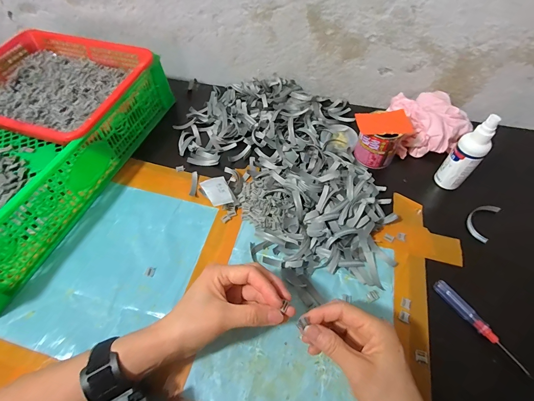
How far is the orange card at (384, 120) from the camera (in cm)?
45.7
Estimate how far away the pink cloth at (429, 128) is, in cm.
50.3
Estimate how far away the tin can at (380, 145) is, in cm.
47.6
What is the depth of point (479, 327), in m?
0.335
